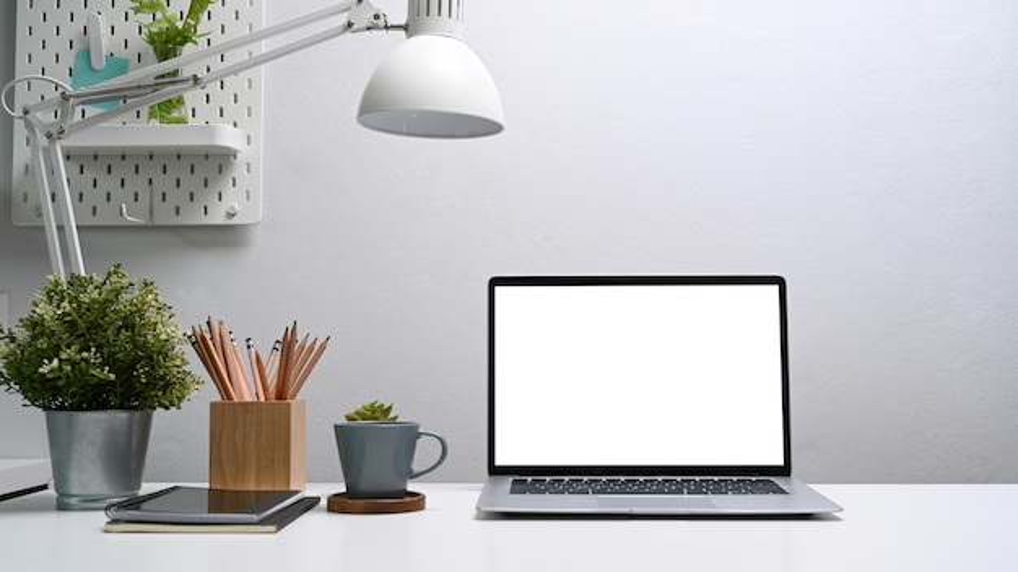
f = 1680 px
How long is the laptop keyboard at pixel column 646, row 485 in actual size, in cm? roughly 28 cm
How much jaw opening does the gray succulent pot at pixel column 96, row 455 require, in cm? roughly 12 cm
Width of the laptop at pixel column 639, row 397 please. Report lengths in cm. roughly 32 cm
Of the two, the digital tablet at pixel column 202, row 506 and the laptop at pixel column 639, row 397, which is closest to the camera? the digital tablet
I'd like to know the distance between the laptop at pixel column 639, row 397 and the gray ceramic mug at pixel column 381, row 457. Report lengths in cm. roughly 32 cm
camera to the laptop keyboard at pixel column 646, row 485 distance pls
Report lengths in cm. roughly 172 cm
